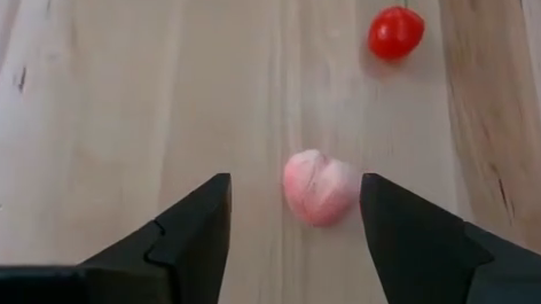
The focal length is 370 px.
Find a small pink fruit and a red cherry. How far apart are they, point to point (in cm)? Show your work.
Small pink fruit: pixel (319, 188), depth ≈ 14.3 cm
Red cherry: pixel (394, 31), depth ≈ 17.1 cm
Offset in the image plane ≈ 7.8 cm
Depth offset = 17.1 - 14.3 = 2.8 cm
Straight-line distance = sqrt(offset in the image plane^2 + depth offset^2) = sqrt(7.8^2 + 2.8^2) = 8.3 cm
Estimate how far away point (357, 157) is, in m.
0.174
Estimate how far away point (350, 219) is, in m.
0.167
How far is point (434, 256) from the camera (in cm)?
6.9
